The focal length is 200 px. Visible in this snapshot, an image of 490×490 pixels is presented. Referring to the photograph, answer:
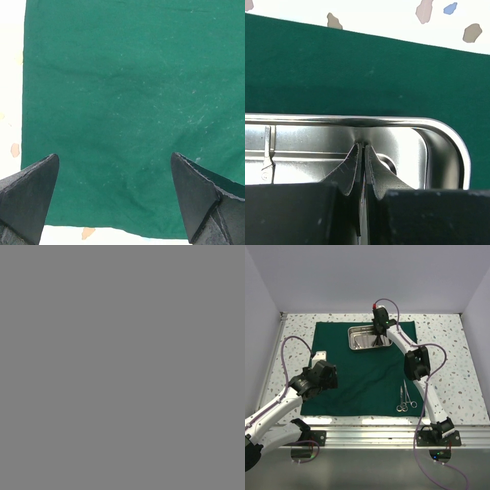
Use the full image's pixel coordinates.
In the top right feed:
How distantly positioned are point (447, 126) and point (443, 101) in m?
0.031

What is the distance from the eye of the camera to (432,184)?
0.502 feet

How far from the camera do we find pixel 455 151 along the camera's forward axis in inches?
5.22

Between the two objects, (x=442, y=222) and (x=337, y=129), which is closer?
(x=442, y=222)

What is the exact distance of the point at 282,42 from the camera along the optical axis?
5.64 inches

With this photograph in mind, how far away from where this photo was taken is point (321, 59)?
145mm

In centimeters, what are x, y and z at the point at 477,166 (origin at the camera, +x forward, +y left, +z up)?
(15.7, -8.7, -3.4)

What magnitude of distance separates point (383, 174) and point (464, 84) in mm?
105

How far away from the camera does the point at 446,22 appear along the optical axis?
14.9 cm

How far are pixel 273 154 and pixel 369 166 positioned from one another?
3.40 inches

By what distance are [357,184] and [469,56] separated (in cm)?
13.0

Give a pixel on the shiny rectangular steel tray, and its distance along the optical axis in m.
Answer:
[325,121], 0.136 m

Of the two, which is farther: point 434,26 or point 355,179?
point 434,26

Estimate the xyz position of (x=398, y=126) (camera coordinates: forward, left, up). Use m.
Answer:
(0.131, -0.020, -0.003)

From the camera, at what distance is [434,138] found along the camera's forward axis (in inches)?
5.62

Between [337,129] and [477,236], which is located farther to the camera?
[337,129]

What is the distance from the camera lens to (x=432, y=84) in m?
0.150

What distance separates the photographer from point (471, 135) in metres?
0.155
